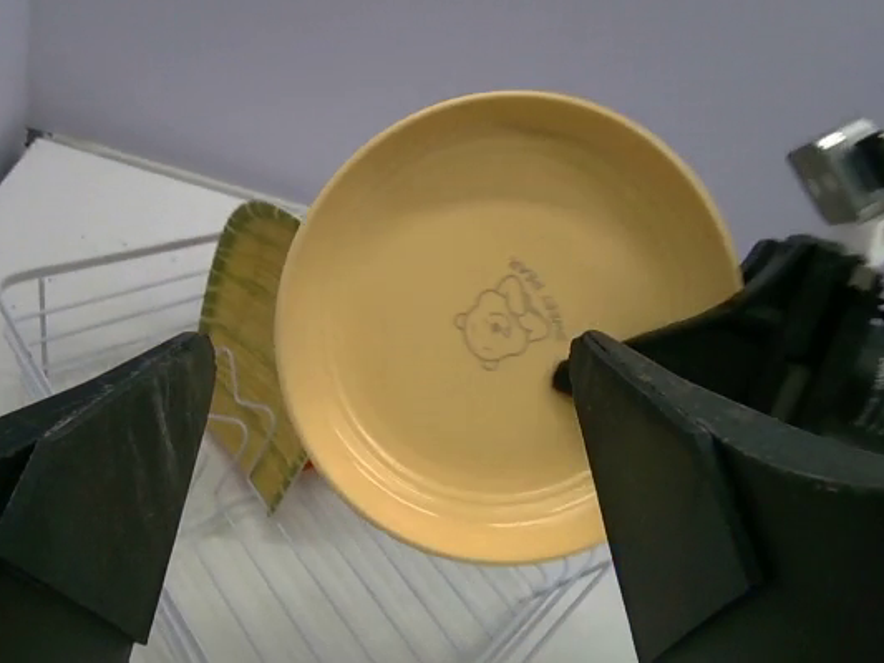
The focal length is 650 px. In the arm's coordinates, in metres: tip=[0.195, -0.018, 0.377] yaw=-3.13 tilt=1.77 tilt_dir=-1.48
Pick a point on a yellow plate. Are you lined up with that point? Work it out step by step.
Yellow plate: pixel (510, 222)
Going straight down, the gripper lands: below the picture
Offset right in the picture: about 0.061 m
Offset up in the picture: about 0.122 m
Picture right, in the arm's axes = (cos(yaw), sin(yaw)) = (cos(-3.13), sin(-3.13)) = (-1.000, -0.012)
Picture up, in the arm's axes = (-sin(yaw), cos(yaw)) = (0.012, -1.000)
Move = offset right * picture right + offset up * picture up = 0.061 * (-1.000, -0.012) + 0.122 * (0.012, -1.000) = (-0.060, -0.123) m
New position = tip + move = (0.195, -0.018) + (-0.060, -0.123) = (0.135, -0.141) m
Distance to move = sqrt((-0.060)^2 + (-0.123)^2) = 0.137 m
Lined up (within 0.02 m)? 0.137 >= 0.02, so no
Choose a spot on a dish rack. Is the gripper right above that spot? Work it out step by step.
Dish rack: pixel (301, 584)
Going straight down, the gripper lands: below the picture
Offset right in the picture: about 0.060 m
Offset up in the picture: about 0.118 m
Picture right, in the arm's axes = (cos(yaw), sin(yaw)) = (cos(-3.13), sin(-3.13)) = (-1.000, -0.012)
Picture up, in the arm's axes = (-sin(yaw), cos(yaw)) = (0.012, -1.000)
Move = offset right * picture right + offset up * picture up = 0.060 * (-1.000, -0.012) + 0.118 * (0.012, -1.000) = (-0.059, -0.119) m
New position = tip + move = (0.195, -0.018) + (-0.059, -0.119) = (0.136, -0.137) m
Distance to move = sqrt((-0.059)^2 + (-0.119)^2) = 0.133 m
Lined up (within 0.02 m)? 0.133 >= 0.02, so no
